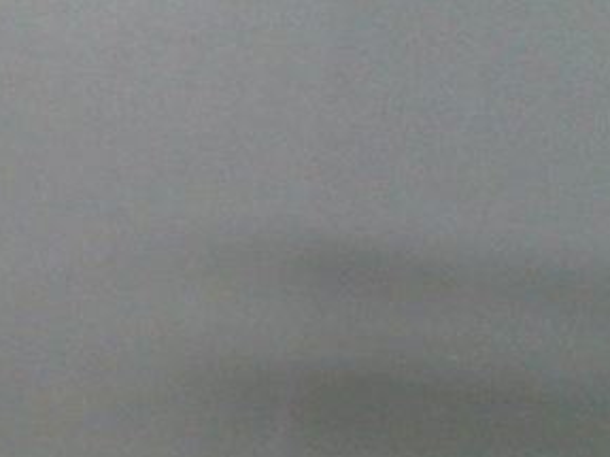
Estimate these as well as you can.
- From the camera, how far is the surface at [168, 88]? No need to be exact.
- approximately 52 cm
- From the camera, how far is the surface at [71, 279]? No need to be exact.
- approximately 54 cm
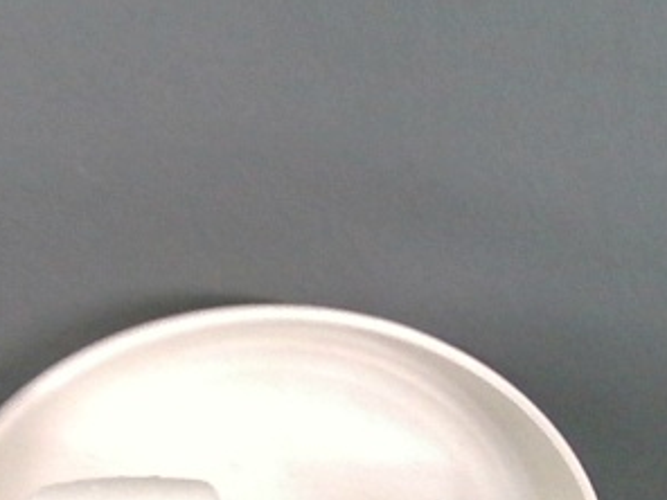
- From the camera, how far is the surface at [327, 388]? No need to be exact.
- approximately 26 cm
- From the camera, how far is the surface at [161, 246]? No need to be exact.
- approximately 24 cm
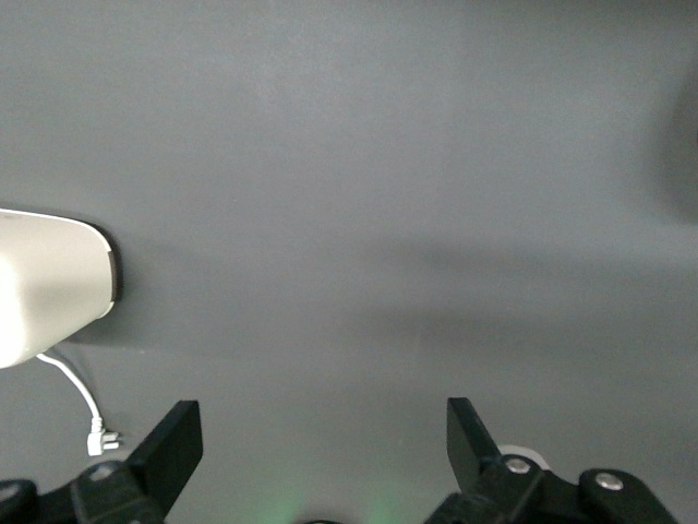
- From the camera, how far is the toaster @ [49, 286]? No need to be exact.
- approximately 43 cm
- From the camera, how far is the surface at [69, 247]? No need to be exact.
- approximately 48 cm
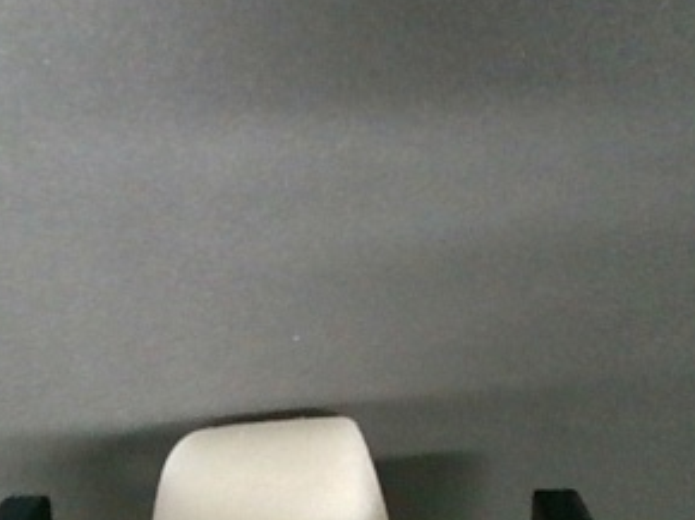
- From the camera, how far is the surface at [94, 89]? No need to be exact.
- approximately 14 cm
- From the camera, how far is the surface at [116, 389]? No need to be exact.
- approximately 16 cm
